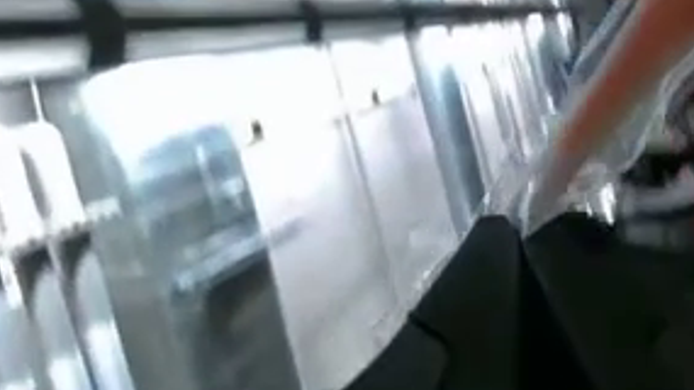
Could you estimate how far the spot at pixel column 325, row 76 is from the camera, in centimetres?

430.0 centimetres

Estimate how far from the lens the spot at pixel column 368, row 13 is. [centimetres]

368.8 centimetres

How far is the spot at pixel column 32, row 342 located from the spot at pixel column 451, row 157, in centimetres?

367.1 centimetres

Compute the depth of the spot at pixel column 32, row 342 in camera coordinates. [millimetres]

2140 millimetres

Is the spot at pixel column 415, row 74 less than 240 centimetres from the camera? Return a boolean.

False

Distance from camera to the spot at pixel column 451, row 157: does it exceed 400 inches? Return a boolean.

False

